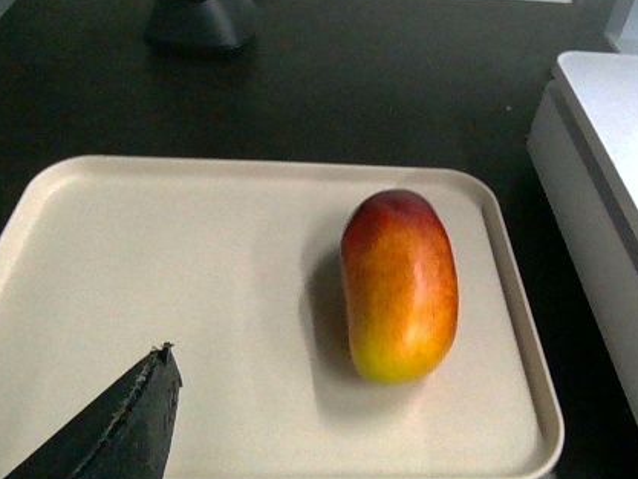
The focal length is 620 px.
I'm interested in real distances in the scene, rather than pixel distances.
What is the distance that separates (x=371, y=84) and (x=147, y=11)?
9.25 inches

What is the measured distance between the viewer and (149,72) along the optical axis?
518mm

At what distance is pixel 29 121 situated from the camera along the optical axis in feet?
1.536

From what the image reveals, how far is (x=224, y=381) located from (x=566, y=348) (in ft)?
0.605

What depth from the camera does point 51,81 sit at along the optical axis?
504mm

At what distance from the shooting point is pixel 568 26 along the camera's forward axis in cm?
62.1

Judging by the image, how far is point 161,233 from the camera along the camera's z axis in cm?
38.7

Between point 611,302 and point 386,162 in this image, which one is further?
point 386,162

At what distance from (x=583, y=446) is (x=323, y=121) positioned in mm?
296

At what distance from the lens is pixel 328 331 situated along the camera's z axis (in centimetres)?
33.5

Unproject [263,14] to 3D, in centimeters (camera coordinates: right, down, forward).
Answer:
(-5.4, -22.2, 60.4)

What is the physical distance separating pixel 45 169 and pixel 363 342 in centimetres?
26.7

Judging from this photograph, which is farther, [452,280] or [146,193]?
[146,193]

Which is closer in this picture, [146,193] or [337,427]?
[337,427]

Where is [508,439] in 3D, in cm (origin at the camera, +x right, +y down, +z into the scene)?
(9.1, 9.6, 29.3)

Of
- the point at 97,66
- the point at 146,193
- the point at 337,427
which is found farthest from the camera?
the point at 97,66

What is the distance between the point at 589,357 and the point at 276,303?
17.5 cm

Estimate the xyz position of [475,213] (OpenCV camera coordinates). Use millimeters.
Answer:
(104, -17, 403)

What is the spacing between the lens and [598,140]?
32.8 cm

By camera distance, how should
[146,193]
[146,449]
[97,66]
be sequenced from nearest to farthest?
[146,449] < [146,193] < [97,66]

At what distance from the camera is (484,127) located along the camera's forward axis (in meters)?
0.481

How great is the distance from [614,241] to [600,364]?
2.76 inches

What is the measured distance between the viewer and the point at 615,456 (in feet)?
0.955
